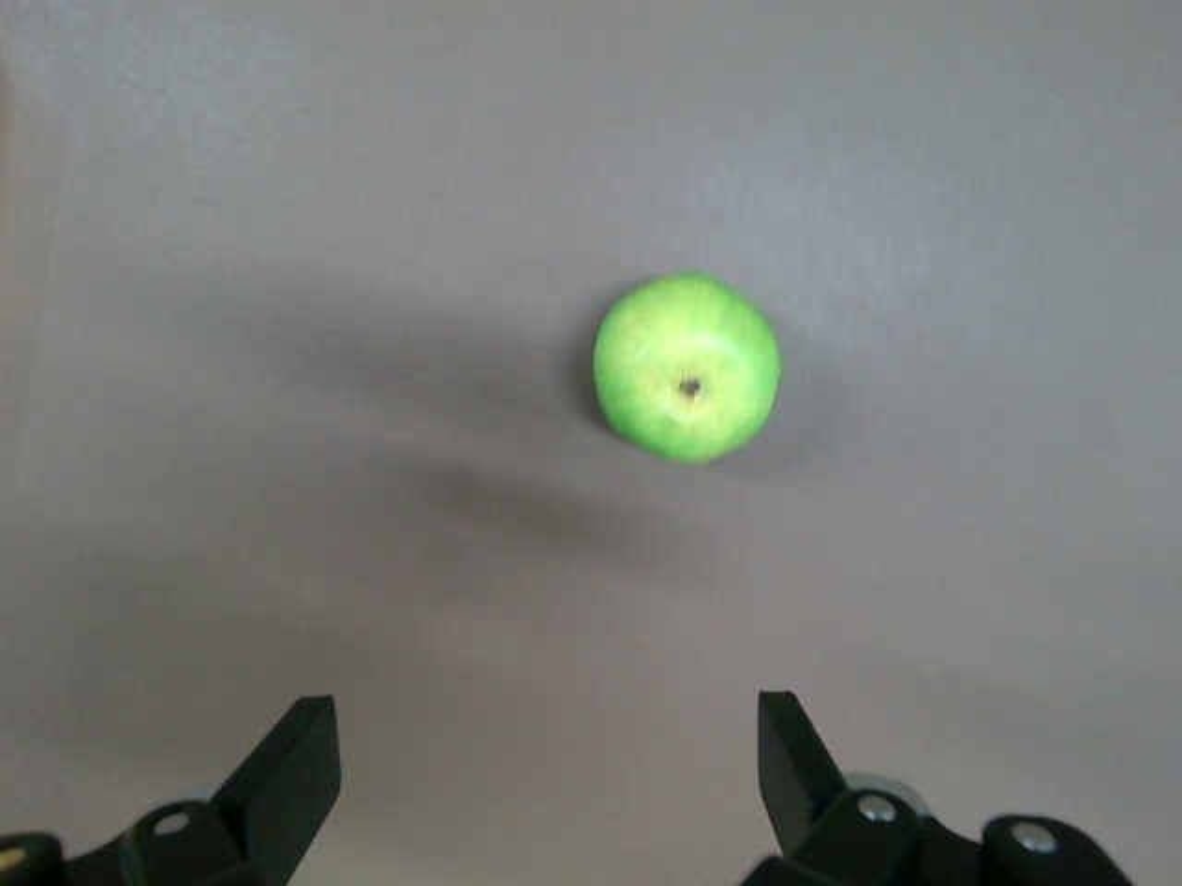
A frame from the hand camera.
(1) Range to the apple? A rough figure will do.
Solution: About 268 millimetres.
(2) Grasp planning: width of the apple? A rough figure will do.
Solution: I'd put it at 75 millimetres.
